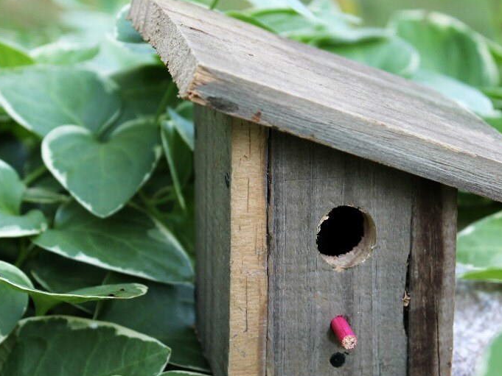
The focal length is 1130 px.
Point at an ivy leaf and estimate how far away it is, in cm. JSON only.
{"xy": [79, 363], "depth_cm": 48.7}
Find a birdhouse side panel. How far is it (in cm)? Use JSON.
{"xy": [232, 250], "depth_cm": 43.8}
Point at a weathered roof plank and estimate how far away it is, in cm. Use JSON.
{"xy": [332, 99], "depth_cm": 41.8}
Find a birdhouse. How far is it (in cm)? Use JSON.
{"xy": [323, 206], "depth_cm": 44.6}
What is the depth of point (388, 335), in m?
0.474
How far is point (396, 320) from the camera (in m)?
0.473
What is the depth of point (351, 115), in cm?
41.1
